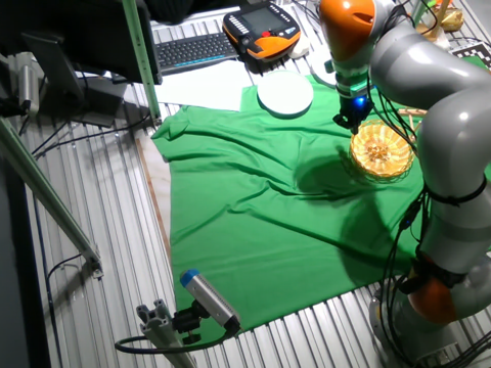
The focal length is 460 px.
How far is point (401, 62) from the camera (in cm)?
88.4
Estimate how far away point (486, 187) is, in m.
0.832
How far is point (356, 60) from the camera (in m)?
1.080
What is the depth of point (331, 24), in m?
1.012
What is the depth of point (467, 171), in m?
0.788
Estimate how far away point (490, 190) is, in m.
0.843
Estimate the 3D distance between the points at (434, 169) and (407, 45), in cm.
25.6
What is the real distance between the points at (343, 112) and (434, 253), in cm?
48.4
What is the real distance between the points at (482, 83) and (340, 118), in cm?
48.2
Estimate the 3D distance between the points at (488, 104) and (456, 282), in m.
0.361
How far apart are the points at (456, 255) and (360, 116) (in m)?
0.515
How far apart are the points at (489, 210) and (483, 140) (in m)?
0.157
